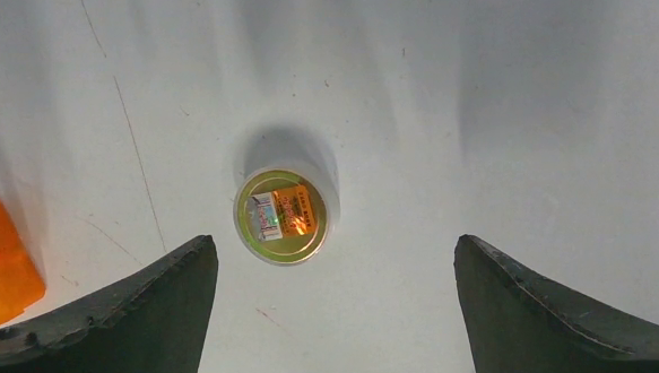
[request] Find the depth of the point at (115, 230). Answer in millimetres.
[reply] Roughly 221mm.
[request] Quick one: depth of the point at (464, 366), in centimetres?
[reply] That's 19cm.
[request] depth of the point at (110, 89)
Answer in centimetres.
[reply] Roughly 21cm from the viewpoint.
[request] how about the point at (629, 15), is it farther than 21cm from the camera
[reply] no
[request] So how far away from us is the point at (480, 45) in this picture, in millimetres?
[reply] Close to 167mm.
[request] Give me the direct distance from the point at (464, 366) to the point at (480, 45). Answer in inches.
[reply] Around 5in.
